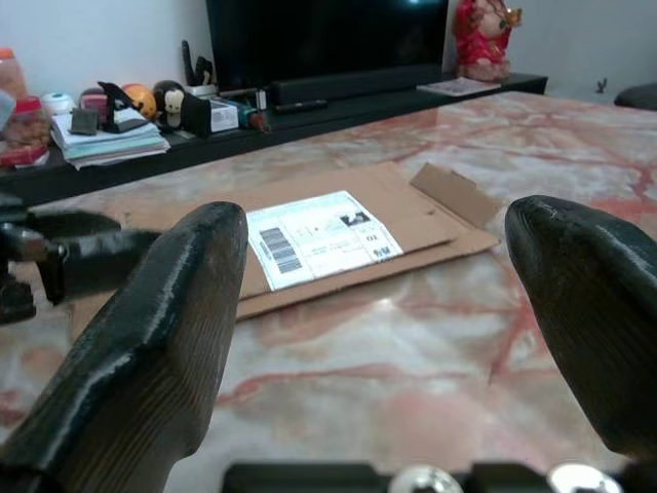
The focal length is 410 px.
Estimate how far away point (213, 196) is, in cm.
41.0
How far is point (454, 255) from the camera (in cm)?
29.6
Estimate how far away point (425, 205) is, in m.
0.36
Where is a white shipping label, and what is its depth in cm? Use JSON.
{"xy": [306, 240], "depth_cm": 30.9}
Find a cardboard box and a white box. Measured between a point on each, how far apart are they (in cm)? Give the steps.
Cardboard box: pixel (434, 215), depth ≈ 35.3 cm
White box: pixel (222, 113), depth ≈ 112.0 cm
Difference in the image plane ≈ 50.0 cm
Depth difference = 112.0 − 35.3 = 76.7 cm
Total distance = √(difference in the image plane² + depth difference²) = √(50.0² + 76.7²) = 91.6 cm
